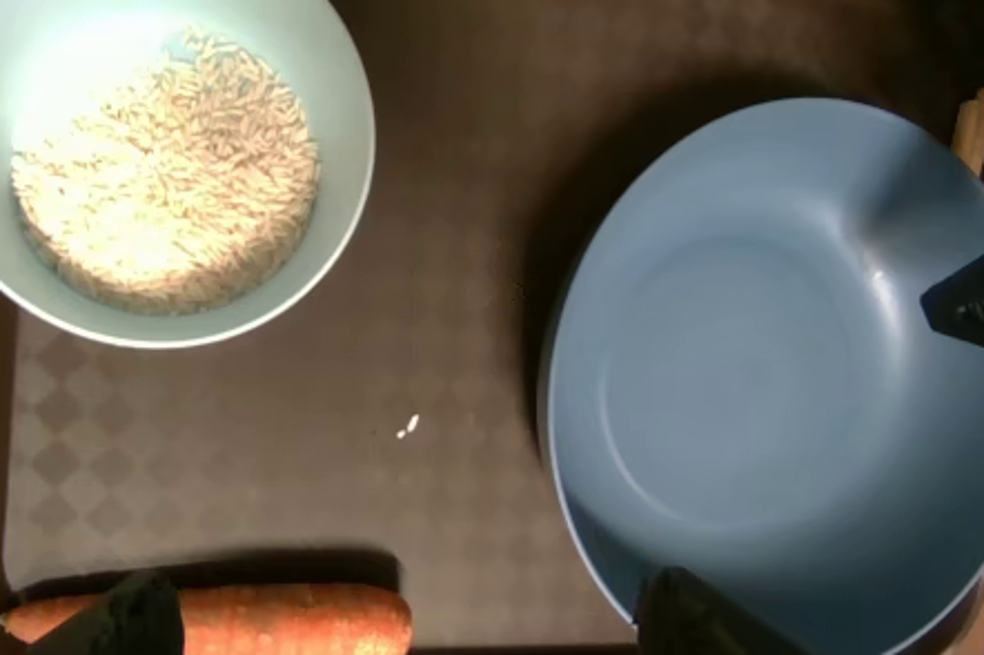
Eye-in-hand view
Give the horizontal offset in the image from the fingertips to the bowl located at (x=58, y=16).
10.1 centimeters to the left
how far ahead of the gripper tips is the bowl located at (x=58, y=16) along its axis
16.2 centimeters
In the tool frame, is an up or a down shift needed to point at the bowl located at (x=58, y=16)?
up
